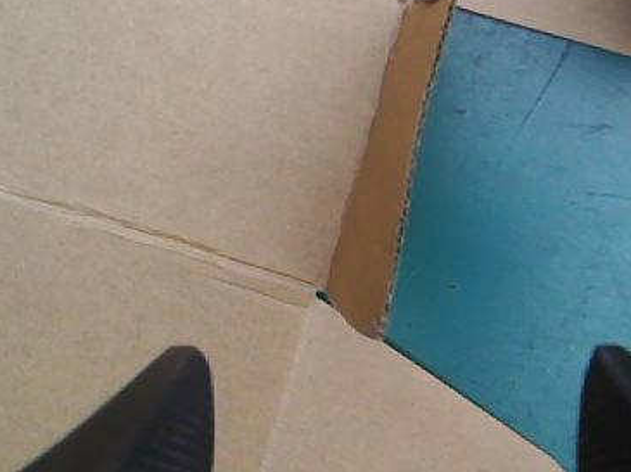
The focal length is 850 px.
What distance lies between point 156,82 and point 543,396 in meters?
0.16

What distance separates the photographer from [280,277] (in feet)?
0.91

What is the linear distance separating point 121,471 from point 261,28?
0.20 meters

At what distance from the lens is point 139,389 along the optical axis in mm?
106

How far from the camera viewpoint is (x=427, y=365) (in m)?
0.28

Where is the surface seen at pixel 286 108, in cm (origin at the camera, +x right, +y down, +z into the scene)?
(-0.9, -4.1, 27.3)

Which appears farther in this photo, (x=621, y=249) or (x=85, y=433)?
(x=621, y=249)

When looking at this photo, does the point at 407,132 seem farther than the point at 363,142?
No

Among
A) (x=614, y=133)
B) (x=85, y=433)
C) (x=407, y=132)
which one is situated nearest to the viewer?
(x=85, y=433)

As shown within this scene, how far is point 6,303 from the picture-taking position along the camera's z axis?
0.29m

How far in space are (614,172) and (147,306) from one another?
0.15 meters

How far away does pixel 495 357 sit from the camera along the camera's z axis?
0.892ft

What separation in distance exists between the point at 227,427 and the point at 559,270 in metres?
0.12

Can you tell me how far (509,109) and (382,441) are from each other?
0.373 ft

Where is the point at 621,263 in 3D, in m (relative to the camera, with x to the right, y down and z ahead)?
(0.096, 0.009, 0.264)

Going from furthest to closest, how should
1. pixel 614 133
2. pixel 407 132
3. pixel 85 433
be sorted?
pixel 614 133 → pixel 407 132 → pixel 85 433

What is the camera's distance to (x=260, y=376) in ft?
0.92

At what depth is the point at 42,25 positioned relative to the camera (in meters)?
0.28

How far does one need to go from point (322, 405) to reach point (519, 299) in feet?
0.23

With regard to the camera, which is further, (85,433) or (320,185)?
(320,185)

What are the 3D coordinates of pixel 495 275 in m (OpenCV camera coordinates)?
(0.057, 0.013, 0.270)

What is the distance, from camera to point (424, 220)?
0.27 metres

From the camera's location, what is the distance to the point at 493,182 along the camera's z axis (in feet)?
0.88
